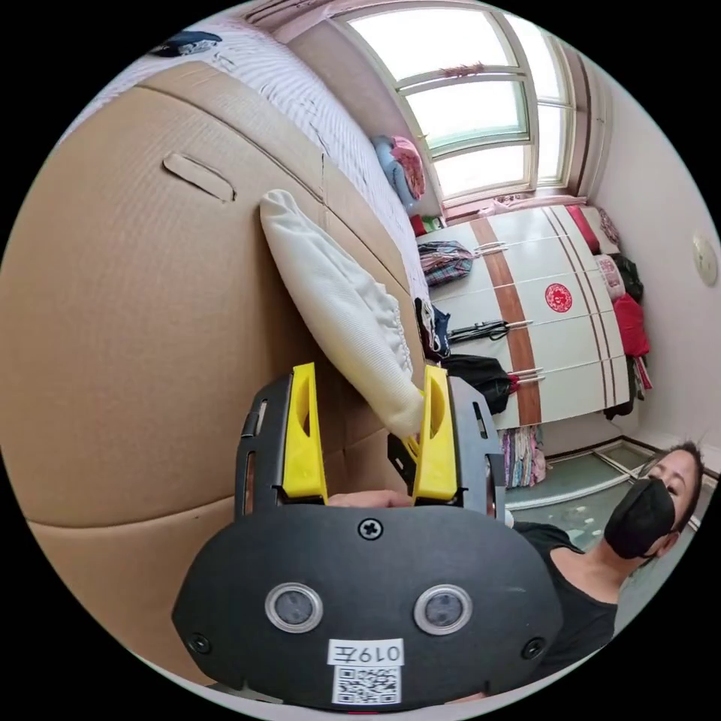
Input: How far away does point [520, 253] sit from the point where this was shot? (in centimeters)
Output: 213.8 centimeters
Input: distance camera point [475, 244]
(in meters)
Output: 2.444 meters
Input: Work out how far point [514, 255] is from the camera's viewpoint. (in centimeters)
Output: 218.2 centimeters
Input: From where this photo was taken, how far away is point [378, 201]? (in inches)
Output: 45.4 inches
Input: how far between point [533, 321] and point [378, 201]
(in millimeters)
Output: 2249 millimeters
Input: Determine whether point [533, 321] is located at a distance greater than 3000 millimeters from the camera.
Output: No
